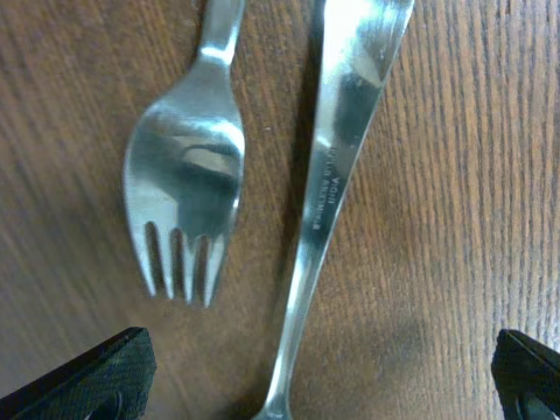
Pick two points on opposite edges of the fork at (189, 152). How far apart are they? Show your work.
True span ~ 2.6 cm
Opposite edges: (126, 152), (243, 153)
Apparent span = sqrt((243 - 126)**2 + (153 - 152)**2) = 117 px
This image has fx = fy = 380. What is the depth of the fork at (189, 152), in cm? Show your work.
Depth = focal length * true span / apparent span = 380 * 2.6 / 117 = 8.4 cm
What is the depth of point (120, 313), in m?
0.12
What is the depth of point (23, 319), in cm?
12.1
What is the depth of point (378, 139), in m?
0.10
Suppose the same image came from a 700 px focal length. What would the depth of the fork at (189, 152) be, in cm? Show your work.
Depth = focal length * true span / apparent span = 700 * 2.6 / 117 = 15.6 cm
